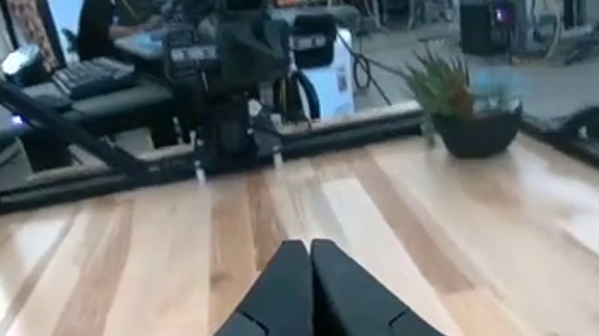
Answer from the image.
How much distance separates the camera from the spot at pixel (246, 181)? I'd say 28.6 inches.
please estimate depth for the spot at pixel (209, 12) About 24.4 inches.
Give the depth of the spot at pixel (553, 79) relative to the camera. The spot at pixel (553, 79) sits about 163.6 inches away.
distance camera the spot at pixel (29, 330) I'd say 17.9 inches.
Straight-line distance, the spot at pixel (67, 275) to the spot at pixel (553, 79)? About 166.1 inches.
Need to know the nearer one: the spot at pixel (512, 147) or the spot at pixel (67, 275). The spot at pixel (67, 275) sits closer.
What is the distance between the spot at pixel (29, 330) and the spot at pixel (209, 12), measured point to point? My estimate is 14.9 inches.
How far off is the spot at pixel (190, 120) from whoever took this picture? Looks like 30.5 inches.
